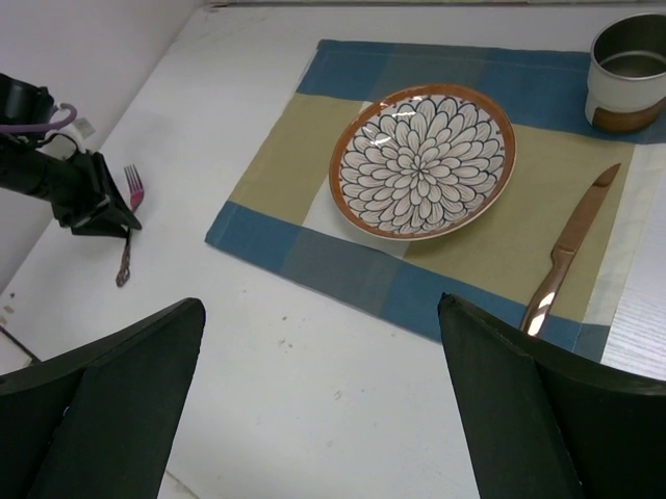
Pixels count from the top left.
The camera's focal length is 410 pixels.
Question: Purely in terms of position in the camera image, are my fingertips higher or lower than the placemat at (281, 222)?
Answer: lower

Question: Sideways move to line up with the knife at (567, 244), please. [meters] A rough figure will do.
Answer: right by 0.23 meters

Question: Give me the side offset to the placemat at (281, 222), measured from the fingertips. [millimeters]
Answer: left by 61 millimeters

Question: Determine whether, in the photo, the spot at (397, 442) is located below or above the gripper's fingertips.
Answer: below

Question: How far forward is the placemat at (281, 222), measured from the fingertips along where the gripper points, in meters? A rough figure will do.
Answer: approximately 0.28 meters

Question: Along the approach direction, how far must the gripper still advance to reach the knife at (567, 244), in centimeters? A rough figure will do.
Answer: approximately 17 centimeters

